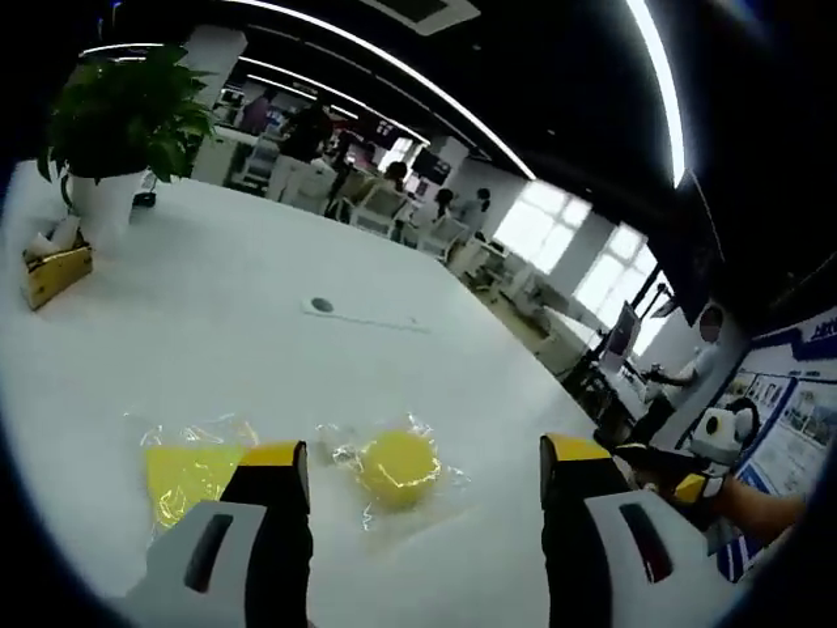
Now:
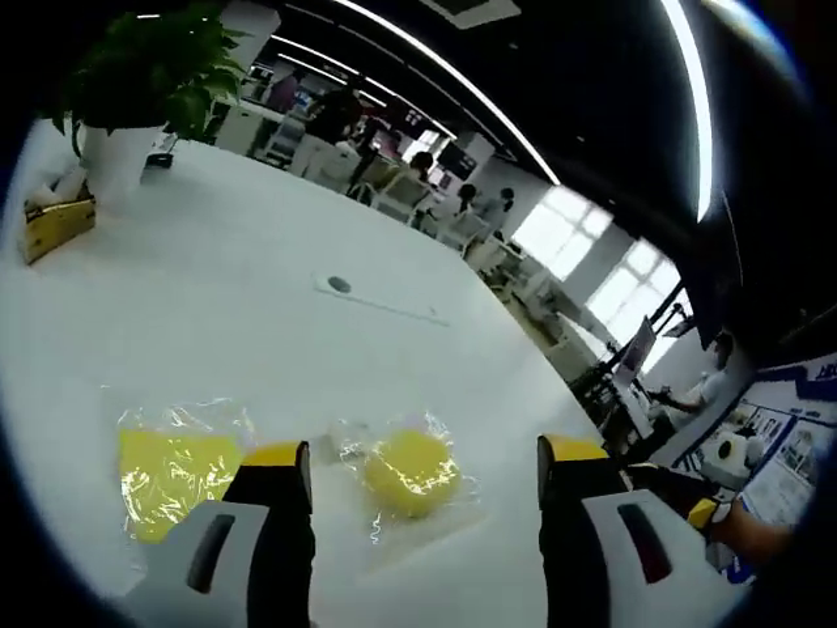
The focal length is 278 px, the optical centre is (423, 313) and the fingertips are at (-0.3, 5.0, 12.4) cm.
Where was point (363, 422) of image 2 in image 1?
[351, 427]
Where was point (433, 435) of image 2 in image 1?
[416, 433]
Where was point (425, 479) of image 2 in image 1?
[412, 473]
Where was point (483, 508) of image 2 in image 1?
[470, 497]
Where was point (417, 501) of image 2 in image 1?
[405, 493]
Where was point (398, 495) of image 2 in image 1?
[387, 489]
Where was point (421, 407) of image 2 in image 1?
[404, 410]
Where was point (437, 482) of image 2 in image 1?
[423, 475]
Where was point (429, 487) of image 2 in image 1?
[416, 480]
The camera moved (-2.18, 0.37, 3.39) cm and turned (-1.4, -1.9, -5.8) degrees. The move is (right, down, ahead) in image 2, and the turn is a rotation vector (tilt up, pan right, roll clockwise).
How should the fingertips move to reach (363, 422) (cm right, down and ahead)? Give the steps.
Same point in image 1: (351, 427)
Lens distortion: too large to triangulate
Depth: about 26.4 cm
Right of the camera: about -6.1 cm
Down from the camera: about 11.1 cm
From the fingertips = (right, down, depth) - fingertips = (-6.1, 11.1, 26.4) - (-0.3, 5.0, 12.4) = (-5.8, 6.1, 14.0) cm
If I closed now, would that point be between the fingertips? no
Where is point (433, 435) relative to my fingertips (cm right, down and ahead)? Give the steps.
Same point in image 1: (416, 433)
Lens distortion: small
With the camera's turn undone = (416, 433) rotated by (1.4, 1.9, 5.8) degrees = (414, 424)
Disparity in x = 414 - 433 = -19 px
Pixels from centre = 414 - 423 = -9 px
Depth = (focal length * move right - pixels from centre * move ahead) / disparity = (278 * (-2.18) - (-9) * 3.39) / (-19) = (-606.04 - (-30.51)) / (-19) = -575.53 / (-19) = 30.3 cm
Right of the camera: about 1.2 cm
Down from the camera: about 14.1 cm
From the fingertips = (right, down, depth) - fingertips = (1.2, 14.1, 30.3) - (-0.3, 5.0, 12.4) = (1.5, 9.1, 17.9) cm
If I closed now, would that point be between the fingertips? no
